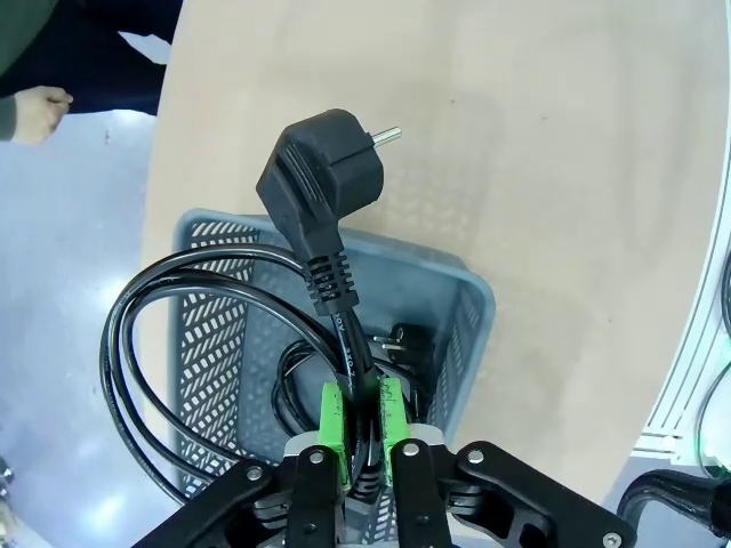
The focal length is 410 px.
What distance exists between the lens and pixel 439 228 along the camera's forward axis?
0.362m

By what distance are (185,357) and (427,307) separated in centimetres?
21.7

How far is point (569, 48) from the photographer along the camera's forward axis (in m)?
0.301

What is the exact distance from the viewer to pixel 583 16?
0.289 metres

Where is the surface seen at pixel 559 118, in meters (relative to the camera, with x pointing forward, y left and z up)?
(0.319, -0.171, 0.143)

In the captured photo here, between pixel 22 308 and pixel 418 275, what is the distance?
89.24 inches

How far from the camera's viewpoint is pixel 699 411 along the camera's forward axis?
486 mm

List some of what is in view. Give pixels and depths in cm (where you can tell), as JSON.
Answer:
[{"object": "basket", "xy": [468, 301]}, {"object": "coil", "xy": [131, 365]}, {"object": "plug", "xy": [321, 171], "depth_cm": 12.2}]

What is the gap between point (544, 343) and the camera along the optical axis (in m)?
0.366

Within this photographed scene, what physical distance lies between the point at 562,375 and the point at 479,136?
9.49 inches

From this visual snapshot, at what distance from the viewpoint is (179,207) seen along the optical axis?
0.405 m

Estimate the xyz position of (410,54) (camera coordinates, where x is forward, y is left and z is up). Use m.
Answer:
(0.331, -0.041, 0.201)

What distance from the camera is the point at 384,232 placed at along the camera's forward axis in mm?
372

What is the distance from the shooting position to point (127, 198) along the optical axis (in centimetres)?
136.7

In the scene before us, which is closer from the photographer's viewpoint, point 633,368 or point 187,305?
point 187,305

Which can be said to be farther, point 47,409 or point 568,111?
point 47,409

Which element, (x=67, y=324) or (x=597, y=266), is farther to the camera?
(x=67, y=324)

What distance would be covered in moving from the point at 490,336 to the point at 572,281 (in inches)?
3.68
